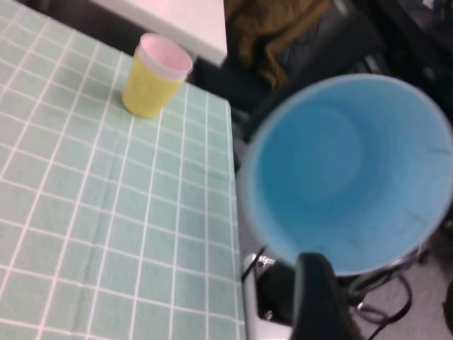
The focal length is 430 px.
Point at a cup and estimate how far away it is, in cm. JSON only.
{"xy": [161, 69], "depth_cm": 55.6}
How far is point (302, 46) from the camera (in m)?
1.731
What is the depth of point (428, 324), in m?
1.973
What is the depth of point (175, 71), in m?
0.563
